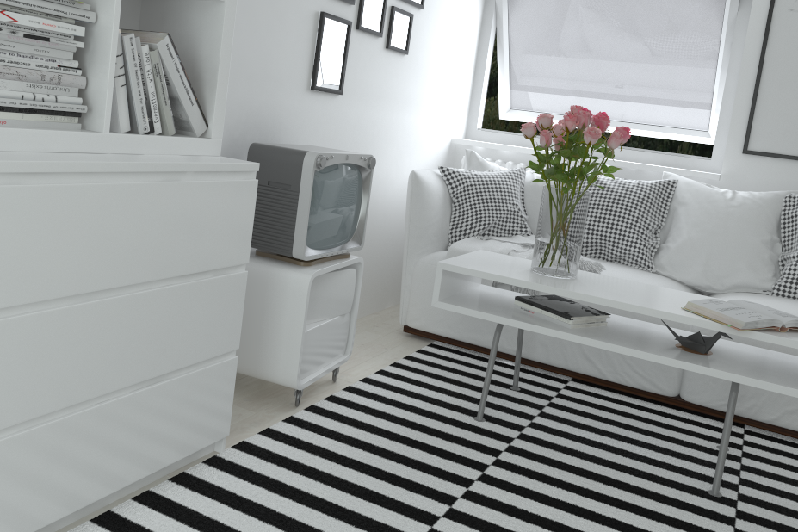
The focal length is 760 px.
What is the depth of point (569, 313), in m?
2.669
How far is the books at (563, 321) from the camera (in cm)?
267.4
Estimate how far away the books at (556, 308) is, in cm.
267.7
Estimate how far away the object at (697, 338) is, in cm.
246.1
